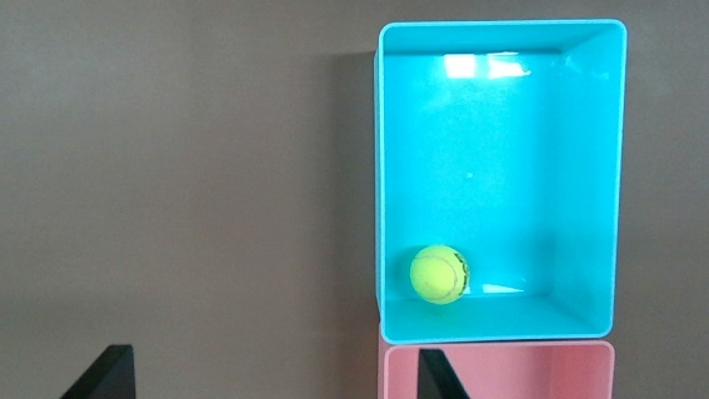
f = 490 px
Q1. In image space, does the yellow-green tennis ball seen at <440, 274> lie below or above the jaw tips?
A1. Above

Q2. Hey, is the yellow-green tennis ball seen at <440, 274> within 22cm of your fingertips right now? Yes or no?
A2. No

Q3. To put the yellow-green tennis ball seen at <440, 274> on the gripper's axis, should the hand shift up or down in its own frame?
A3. Down

